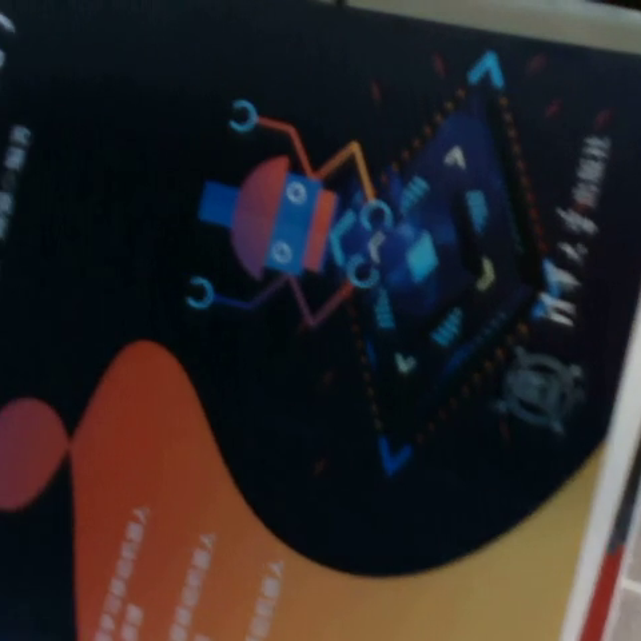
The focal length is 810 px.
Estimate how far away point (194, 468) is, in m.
0.166
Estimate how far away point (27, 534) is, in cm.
17.1
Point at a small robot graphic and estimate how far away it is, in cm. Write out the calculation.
Location: (287, 215)
Opposite edges: (201, 199), (336, 237)
Apparent span = √((336 − 201)² + (237 − 199)²) = 140 px
Actual span ≈ 3.0 cm
Depth = focal length × actual span ÷ apparent span = 810 × 3.0 ÷ 140 = 17.4 cm
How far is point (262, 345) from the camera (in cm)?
16.5
